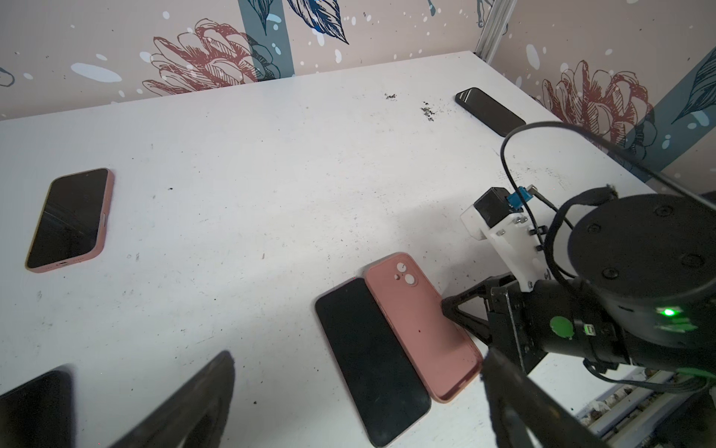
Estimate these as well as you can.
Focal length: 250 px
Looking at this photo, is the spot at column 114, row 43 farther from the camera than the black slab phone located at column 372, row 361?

Yes

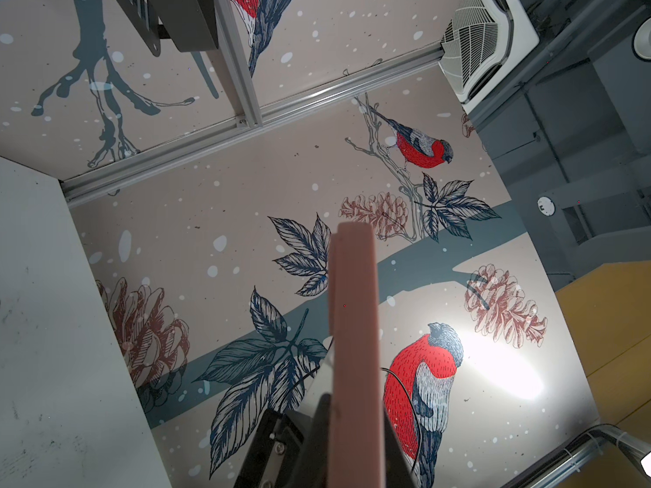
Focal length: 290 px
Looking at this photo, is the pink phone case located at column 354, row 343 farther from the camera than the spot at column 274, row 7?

No

